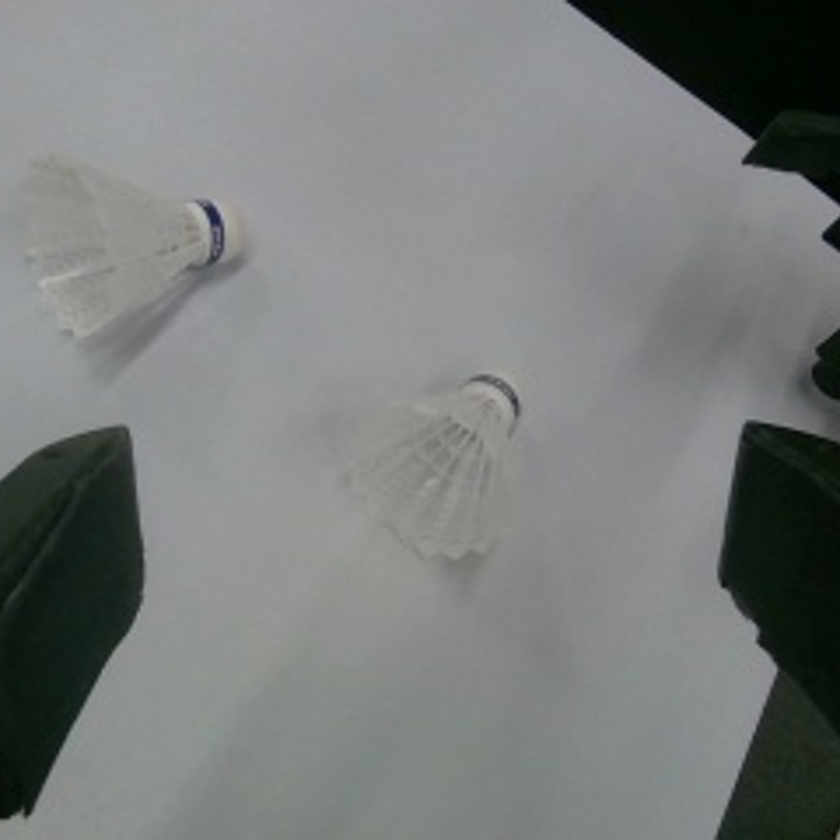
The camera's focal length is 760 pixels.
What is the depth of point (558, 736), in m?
0.272
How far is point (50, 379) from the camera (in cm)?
27.6
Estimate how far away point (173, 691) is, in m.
0.242
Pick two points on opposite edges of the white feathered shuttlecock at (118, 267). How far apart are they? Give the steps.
True size ≈ 5.4 cm
Opposite edges: (100, 327), (142, 189)
Size in pixels = √((142 - 100)² + (327 - 189)²) = 144 px
